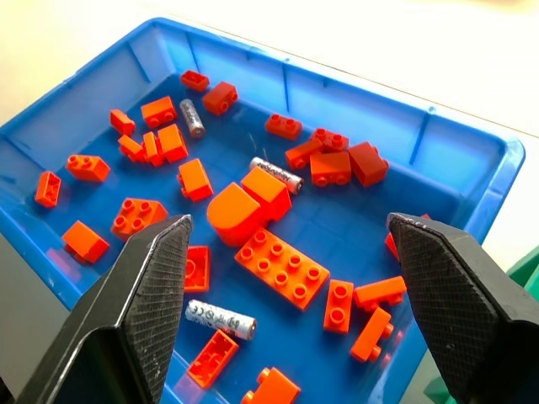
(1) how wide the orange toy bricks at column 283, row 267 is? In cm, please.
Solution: 3.0cm
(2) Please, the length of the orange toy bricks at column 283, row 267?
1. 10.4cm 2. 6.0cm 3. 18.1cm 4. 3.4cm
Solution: 2. 6.0cm
